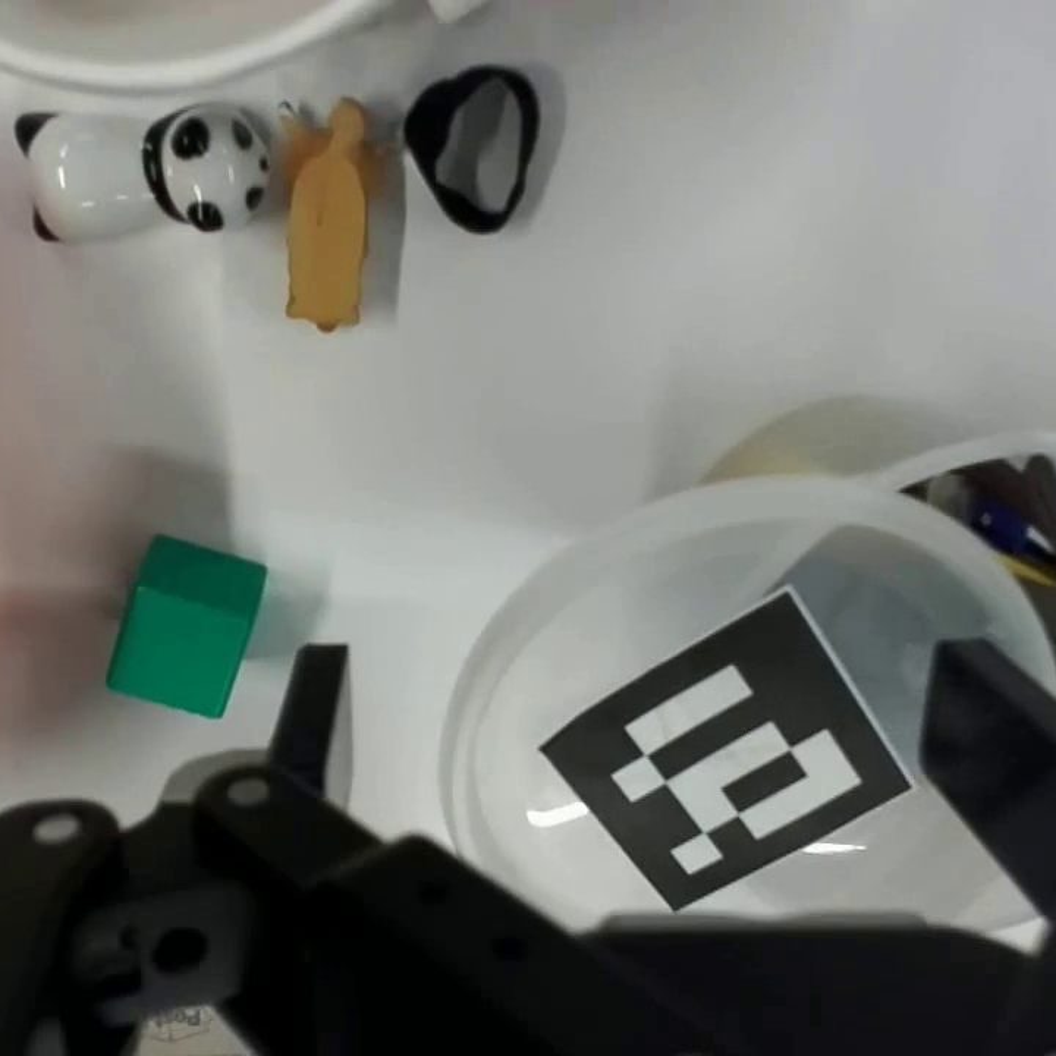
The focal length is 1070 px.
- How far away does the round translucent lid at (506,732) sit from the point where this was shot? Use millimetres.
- The distance from the camera to the round translucent lid at (506,732) is 219 millimetres.
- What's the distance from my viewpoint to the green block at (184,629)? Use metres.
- From the lens, the green block at (184,629) is about 0.249 metres away.
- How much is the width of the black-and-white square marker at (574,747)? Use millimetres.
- A grasp on the black-and-white square marker at (574,747) requires a jaw opening of about 58 millimetres.
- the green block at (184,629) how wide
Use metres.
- The true width of the green block at (184,629) is 0.029 metres.
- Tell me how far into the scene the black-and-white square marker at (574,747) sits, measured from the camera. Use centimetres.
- The camera sees the black-and-white square marker at (574,747) at a depth of 21.9 centimetres.
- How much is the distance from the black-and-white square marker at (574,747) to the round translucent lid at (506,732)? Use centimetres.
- Taking depth into account, the black-and-white square marker at (574,747) and the round translucent lid at (506,732) are 1.4 centimetres apart.
